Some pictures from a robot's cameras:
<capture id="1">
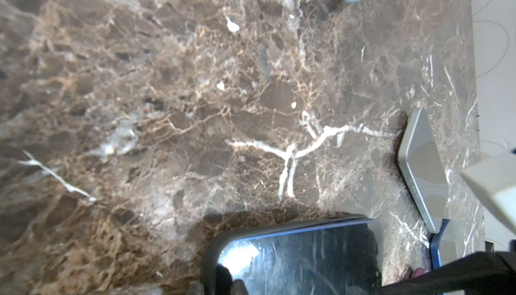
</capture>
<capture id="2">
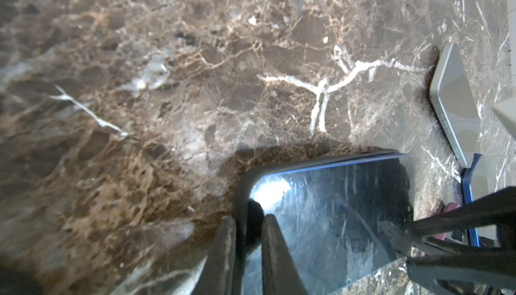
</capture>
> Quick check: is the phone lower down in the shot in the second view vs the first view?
No.
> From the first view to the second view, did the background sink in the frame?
No.
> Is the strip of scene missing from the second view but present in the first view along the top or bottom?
Top.
